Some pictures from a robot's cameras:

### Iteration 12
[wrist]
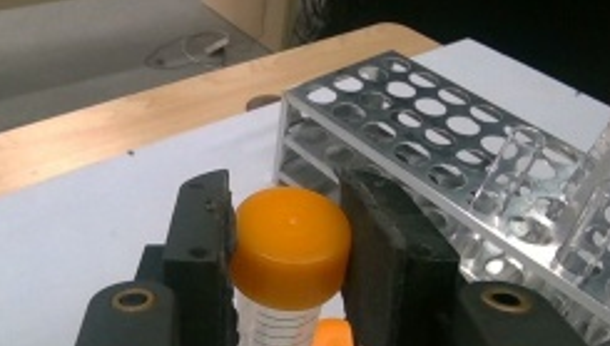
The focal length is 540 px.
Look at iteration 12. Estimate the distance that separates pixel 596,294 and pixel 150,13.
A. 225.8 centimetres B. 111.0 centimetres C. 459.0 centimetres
A

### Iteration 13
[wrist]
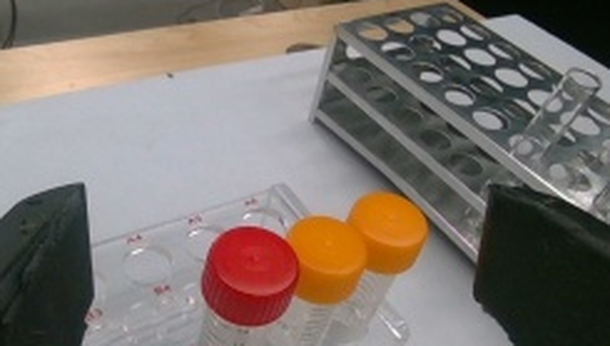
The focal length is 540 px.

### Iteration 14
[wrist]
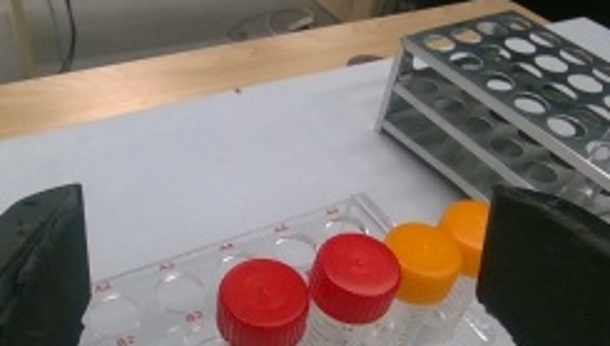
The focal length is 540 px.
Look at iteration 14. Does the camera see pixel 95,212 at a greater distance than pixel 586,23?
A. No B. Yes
A

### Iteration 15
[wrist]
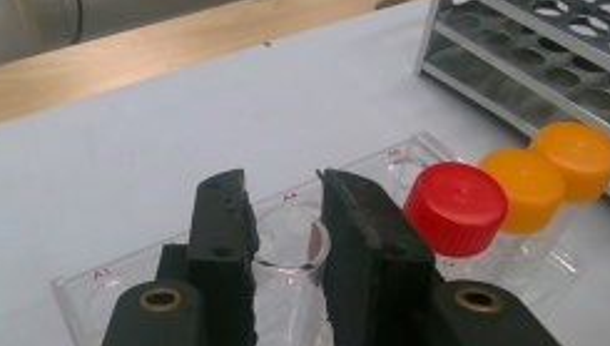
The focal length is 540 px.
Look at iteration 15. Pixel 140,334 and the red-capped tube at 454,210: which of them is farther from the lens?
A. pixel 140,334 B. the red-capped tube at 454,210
B
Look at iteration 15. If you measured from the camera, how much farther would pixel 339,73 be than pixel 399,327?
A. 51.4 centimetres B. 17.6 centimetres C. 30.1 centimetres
C

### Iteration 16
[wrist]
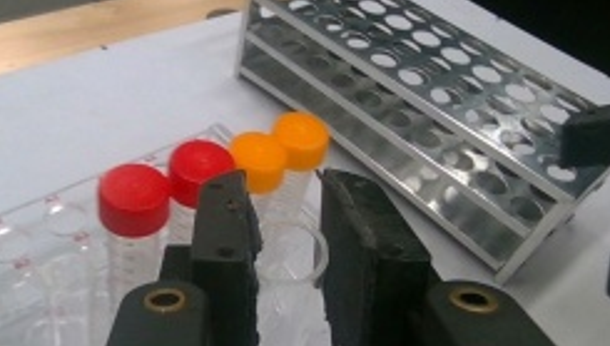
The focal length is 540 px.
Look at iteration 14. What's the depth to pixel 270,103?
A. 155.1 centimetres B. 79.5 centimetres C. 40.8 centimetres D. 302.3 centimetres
C
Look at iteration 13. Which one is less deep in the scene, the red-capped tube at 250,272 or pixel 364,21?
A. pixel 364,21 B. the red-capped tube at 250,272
B
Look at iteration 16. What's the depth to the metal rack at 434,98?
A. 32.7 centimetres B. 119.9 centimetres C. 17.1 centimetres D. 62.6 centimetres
A
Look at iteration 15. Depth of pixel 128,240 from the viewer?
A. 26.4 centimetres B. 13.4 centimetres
A
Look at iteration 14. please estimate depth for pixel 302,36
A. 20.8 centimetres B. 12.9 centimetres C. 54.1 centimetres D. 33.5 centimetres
C
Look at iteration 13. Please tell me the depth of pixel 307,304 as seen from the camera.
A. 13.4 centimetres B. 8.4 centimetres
A
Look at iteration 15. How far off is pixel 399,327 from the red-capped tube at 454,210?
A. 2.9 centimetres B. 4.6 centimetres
B
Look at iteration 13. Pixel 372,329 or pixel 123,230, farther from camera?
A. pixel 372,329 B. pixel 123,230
B
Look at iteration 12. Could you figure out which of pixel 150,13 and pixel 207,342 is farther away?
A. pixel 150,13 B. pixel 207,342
A
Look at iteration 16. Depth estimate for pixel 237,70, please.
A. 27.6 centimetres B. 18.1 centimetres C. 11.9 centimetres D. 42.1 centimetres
D
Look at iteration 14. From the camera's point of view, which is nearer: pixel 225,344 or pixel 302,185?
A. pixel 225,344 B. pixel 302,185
A
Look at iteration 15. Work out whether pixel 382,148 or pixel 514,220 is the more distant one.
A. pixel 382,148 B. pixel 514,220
A
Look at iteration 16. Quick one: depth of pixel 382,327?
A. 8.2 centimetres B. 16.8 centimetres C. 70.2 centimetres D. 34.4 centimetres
A
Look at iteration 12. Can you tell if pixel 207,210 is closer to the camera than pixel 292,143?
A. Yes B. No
A
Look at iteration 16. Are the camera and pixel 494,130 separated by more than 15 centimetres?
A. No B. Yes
B
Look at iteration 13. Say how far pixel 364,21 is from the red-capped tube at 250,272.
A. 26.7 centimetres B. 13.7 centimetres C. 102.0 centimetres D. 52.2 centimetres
A
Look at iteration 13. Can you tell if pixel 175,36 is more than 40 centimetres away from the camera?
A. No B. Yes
B
